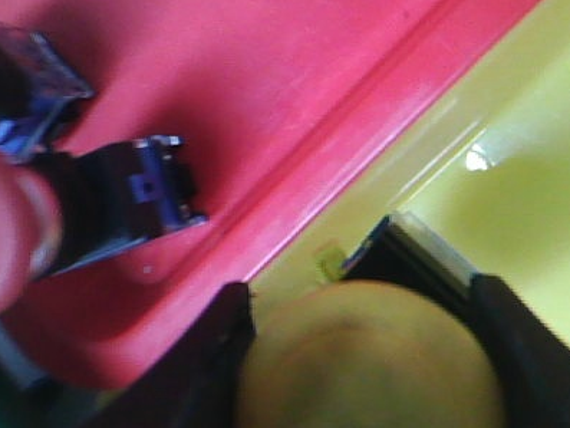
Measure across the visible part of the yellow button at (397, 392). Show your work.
Physical size ≈ 3.4 cm
Endpoints: (240, 392), (500, 392)
Size in pixels = 500 − 240 = 260 px
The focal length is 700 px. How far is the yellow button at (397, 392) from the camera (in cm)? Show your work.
Depth = focal length × physical size / size in pixels = 700 × 3.4 / 260 = 9.2 cm
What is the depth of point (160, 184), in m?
0.20
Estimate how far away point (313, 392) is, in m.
0.09
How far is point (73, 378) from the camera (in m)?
0.20
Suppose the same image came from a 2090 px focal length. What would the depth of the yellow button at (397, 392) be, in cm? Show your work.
Depth = focal length × physical size / size in pixels = 2090 × 3.4 / 260 = 27.3 cm
